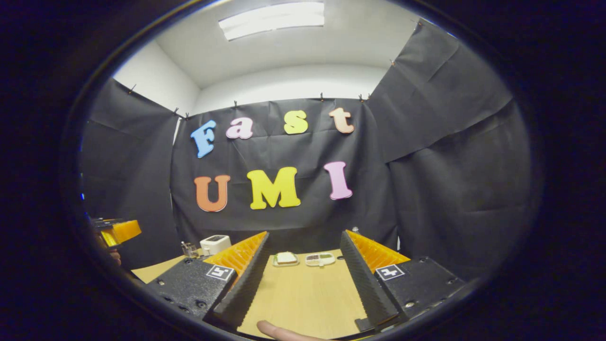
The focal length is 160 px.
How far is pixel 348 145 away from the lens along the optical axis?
118.6 cm

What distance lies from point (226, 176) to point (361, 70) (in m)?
2.92

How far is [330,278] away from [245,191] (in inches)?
33.73

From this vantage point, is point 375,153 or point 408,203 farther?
point 375,153

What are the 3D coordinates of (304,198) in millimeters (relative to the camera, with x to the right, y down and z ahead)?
(0, 192, 1071)

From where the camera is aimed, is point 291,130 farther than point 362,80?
No

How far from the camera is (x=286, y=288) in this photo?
45.4 centimetres

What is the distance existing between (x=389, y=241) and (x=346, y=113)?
1317 mm

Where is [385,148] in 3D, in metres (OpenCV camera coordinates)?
(0.657, -0.241, 1.092)

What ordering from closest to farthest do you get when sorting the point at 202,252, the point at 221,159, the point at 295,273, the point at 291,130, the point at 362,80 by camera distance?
the point at 295,273 < the point at 202,252 < the point at 221,159 < the point at 291,130 < the point at 362,80

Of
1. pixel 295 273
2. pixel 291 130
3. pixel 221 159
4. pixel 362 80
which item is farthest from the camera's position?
pixel 362 80

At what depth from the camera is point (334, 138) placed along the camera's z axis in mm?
1201

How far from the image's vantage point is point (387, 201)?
1.01 m

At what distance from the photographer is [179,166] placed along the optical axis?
912 mm

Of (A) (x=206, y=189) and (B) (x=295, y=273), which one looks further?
(A) (x=206, y=189)

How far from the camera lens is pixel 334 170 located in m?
1.12

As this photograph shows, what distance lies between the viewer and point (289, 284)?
1.600 ft

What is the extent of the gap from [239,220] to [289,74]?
243.0 cm

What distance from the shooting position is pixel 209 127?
1.13 m

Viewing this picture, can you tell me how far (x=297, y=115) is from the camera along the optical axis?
4.198ft

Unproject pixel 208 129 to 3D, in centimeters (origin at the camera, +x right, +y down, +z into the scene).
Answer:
(-86.4, -46.2, 111.8)

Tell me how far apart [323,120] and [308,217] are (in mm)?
922

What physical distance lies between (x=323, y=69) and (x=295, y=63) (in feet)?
1.68
